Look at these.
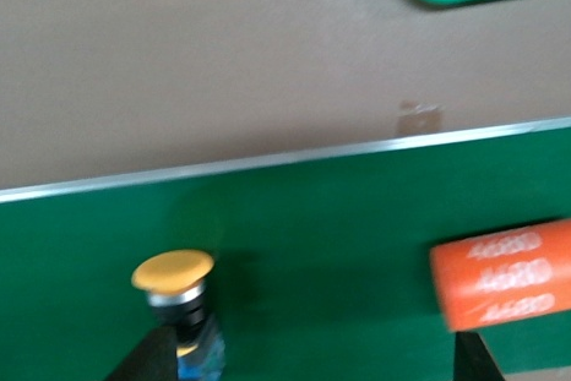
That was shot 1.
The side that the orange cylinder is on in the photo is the right.
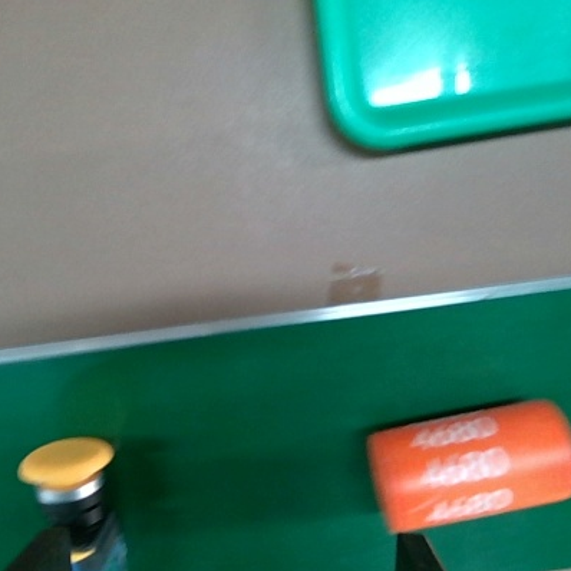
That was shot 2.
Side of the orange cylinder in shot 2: right.
